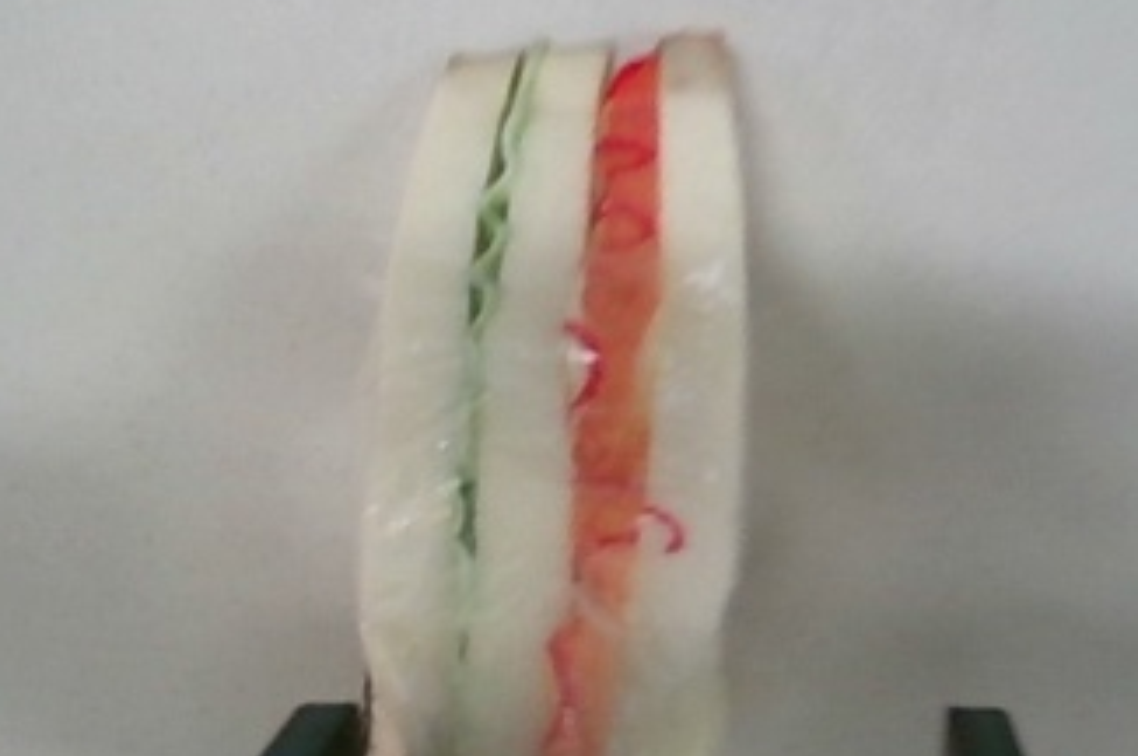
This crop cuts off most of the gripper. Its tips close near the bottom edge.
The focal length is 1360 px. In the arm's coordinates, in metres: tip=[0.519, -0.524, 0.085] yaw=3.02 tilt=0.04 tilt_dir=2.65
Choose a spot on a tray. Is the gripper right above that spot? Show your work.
Tray: at (54, 159)
Spot straight below the gripper: (664, 711)
Error right in the image ≈ -0.100 m
Error up in the image ≈ 0.068 m
Image right, in the arm's axes = (cos(yaw), sin(yaw)) = (cos(3.02), sin(3.02)) = (-0.993, 0.121)
Image up, in the arm's axes = (-sin(yaw), cos(yaw)) = (-0.121, -0.993)
Move = error right × image right + error up × image up = -0.100 × (-0.993, 0.121) + 0.068 × (-0.121, -0.993) = (0.091, -0.080) m
Goal = tip + move = (0.519, -0.524) + (0.091, -0.080) = (0.610, -0.604) m
Distance to move = √(0.091² + (-0.080)²) = 0.121 m
Lined up (within 0.02 m)? 0.121 ≥ 0.02, so no
